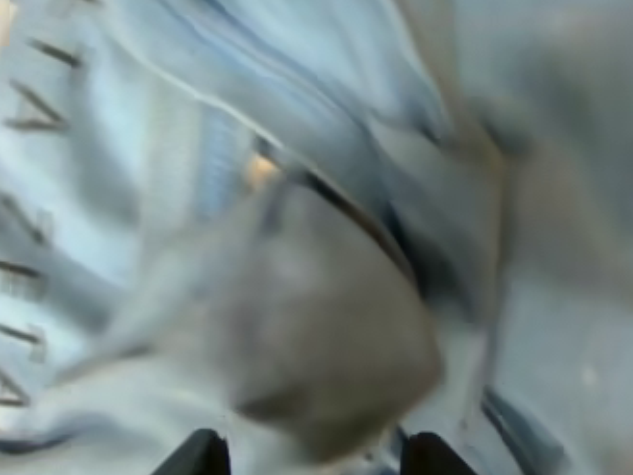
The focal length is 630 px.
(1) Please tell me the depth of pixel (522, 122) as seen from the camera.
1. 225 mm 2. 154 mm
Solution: 2
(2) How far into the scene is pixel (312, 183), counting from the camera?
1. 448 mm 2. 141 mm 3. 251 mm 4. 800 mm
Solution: 2
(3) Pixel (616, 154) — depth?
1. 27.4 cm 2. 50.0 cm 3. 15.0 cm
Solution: 3
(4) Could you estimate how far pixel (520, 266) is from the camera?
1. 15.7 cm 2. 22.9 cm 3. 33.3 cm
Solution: 1
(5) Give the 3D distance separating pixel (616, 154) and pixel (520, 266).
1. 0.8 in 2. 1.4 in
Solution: 2
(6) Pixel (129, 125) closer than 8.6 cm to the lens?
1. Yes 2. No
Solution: 2
